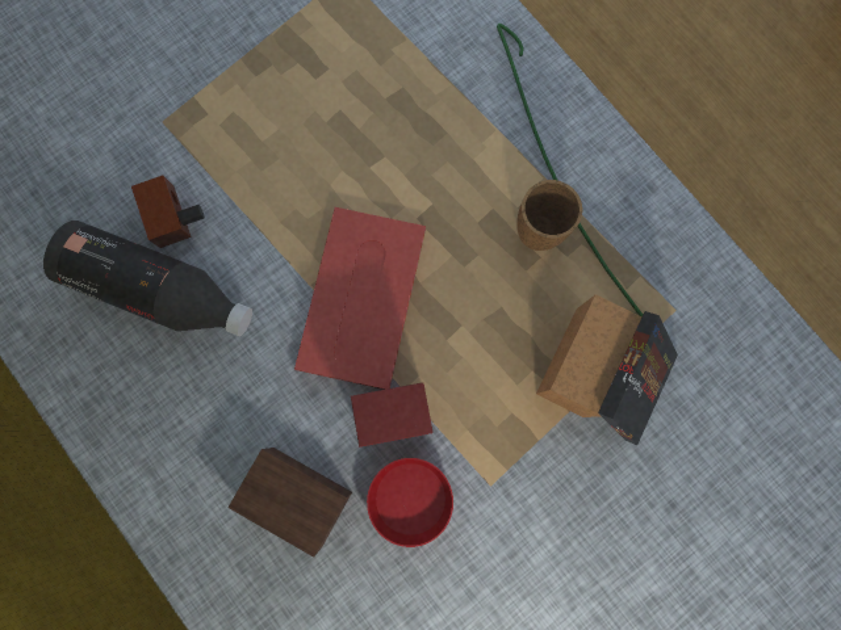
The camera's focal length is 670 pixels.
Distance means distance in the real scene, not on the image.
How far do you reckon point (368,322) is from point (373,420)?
0.134 m.
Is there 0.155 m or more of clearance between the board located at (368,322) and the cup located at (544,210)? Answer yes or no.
No.
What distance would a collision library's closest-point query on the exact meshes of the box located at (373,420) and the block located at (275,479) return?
0.048 m.
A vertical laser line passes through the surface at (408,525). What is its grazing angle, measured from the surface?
90 deg.
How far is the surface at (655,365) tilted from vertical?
31 deg.
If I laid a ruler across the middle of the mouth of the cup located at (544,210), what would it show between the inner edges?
0.051 m.
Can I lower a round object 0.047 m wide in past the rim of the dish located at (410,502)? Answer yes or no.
Yes.
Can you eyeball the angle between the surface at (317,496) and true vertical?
90 deg.
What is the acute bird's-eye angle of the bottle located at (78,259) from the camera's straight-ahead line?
68 deg.
